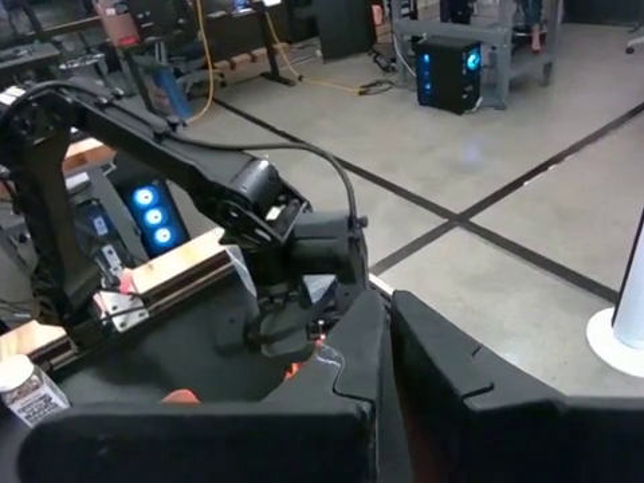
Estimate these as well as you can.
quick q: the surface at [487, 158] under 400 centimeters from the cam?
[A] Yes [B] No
A

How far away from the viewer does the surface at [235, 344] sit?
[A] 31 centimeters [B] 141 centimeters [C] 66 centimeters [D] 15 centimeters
C

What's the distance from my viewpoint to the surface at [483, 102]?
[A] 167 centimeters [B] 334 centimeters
B

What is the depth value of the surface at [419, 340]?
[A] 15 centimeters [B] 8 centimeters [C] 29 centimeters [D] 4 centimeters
B

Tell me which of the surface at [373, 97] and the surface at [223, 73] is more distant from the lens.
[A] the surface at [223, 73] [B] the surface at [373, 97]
A

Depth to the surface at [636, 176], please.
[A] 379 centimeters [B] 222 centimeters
B

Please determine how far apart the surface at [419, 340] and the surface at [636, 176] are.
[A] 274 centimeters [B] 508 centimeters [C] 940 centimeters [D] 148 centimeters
A

